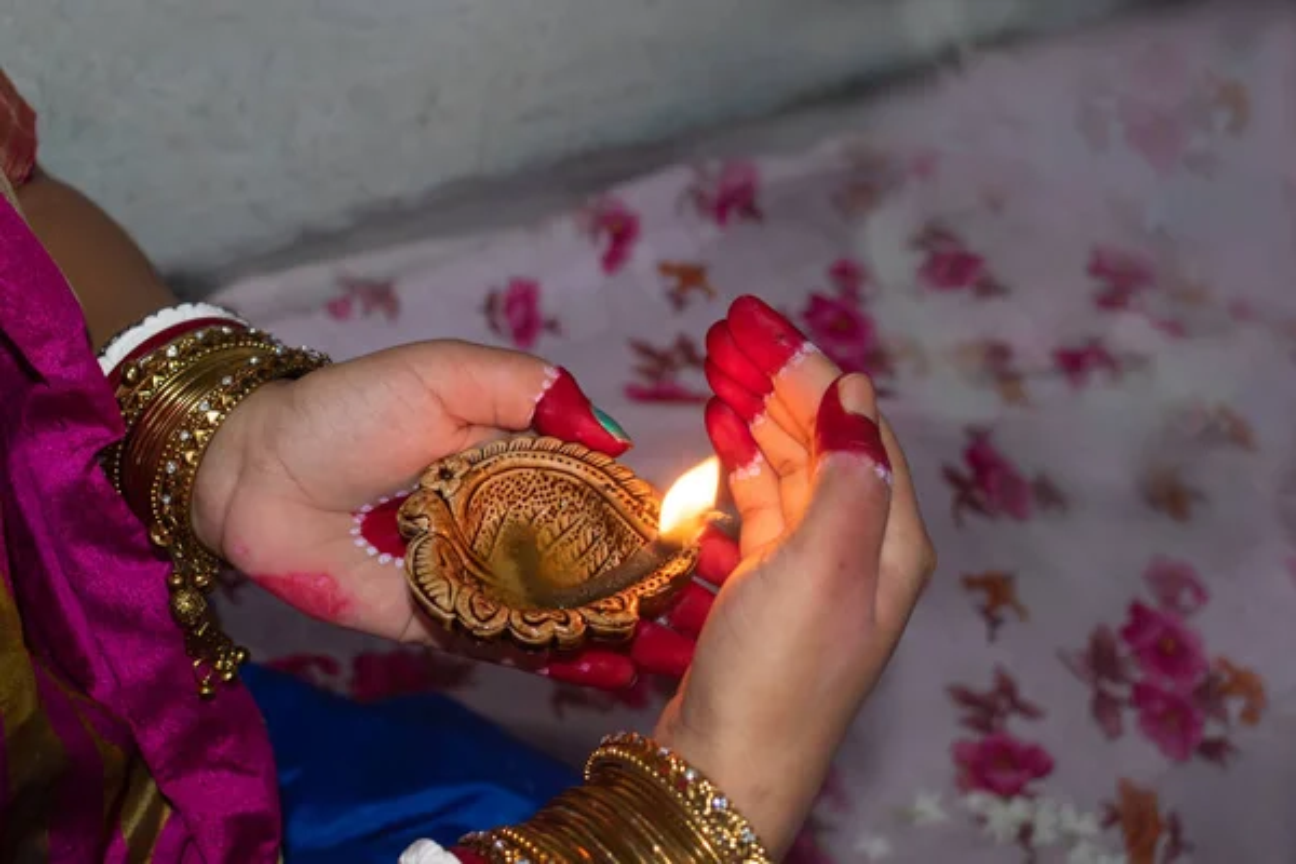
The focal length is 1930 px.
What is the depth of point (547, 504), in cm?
57.9
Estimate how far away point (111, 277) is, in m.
0.635
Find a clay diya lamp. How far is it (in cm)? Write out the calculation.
Pixel: (549, 543)
Opposite edges: (409, 545), (696, 536)
Size in pixels = sqrt((696 - 409)^2 + (545 - 536)^2) = 287 px
True size ≈ 8.5 cm
Depth = focal length * true size / size in pixels = 1930 * 8.5 / 287 = 57.2 cm
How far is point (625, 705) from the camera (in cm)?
77.4
